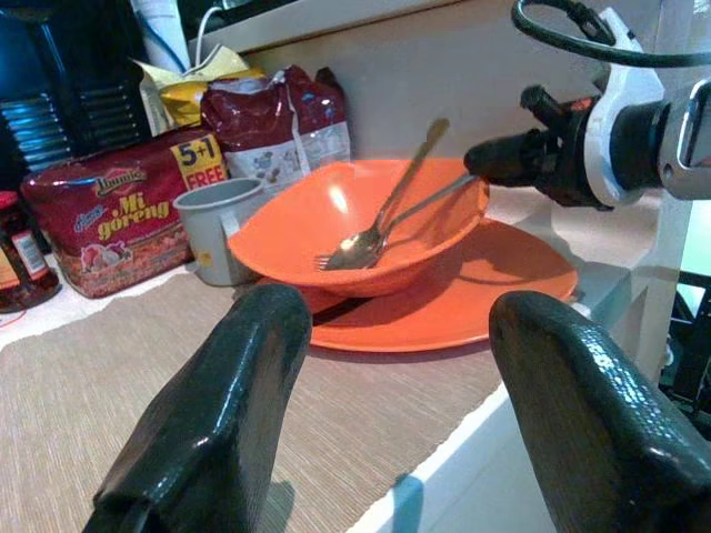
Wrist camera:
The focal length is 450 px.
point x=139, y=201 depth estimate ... 17 inches
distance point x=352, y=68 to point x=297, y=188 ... 9 inches
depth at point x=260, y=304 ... 3 inches
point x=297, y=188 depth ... 16 inches
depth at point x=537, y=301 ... 4 inches
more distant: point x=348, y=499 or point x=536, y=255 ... point x=536, y=255
